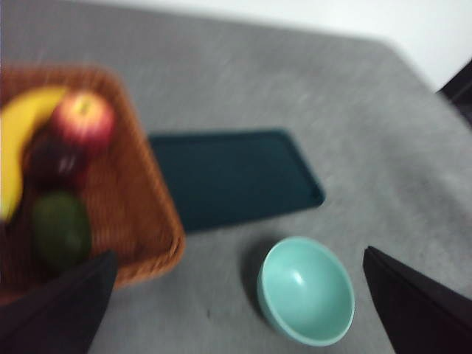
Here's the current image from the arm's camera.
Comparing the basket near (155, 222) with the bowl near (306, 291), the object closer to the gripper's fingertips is the basket.
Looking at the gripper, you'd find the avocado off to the left in this shot.
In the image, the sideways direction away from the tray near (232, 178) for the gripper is right.
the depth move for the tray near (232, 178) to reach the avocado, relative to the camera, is closer
